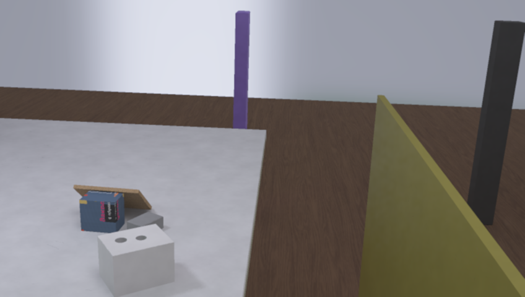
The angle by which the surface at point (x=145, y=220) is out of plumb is 89°.
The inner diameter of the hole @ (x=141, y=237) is 1.7 centimetres.
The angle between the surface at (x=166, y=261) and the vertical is 0°.
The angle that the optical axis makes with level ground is 17°.
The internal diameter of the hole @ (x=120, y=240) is 1.9 centimetres.
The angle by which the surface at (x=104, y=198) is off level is 1°.
